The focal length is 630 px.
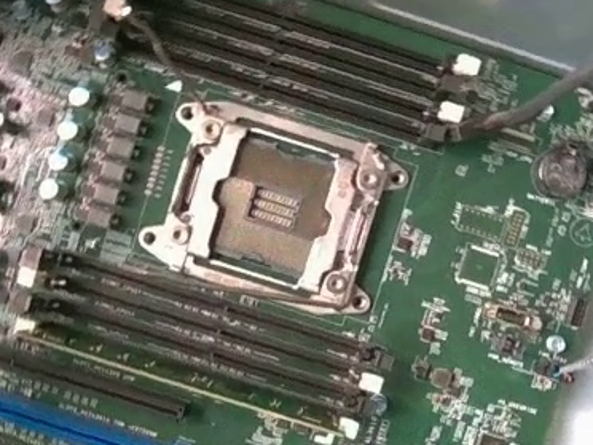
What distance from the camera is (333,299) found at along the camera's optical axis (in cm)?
26.7

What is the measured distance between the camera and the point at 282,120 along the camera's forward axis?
0.275 m

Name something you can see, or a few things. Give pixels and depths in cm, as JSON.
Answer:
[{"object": "motherboard", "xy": [287, 299], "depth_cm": 26.6}]

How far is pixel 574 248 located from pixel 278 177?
133 millimetres

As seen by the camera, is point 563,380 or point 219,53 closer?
point 563,380

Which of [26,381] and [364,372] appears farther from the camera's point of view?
[26,381]

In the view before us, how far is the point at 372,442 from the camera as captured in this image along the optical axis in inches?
10.50

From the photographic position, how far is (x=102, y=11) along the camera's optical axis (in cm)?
27.8

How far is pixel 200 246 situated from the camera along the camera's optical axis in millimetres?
268

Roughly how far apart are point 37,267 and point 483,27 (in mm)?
206

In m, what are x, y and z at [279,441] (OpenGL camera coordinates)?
(-0.007, -0.096, -0.268)

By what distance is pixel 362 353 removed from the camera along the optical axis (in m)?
0.258

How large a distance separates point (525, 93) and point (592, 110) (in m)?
0.030

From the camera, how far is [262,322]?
266 millimetres

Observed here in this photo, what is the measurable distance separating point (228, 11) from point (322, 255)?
0.369ft

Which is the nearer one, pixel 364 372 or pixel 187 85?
pixel 364 372

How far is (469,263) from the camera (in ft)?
0.888

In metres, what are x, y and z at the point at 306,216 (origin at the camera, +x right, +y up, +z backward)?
(0.005, 0.002, -0.271)
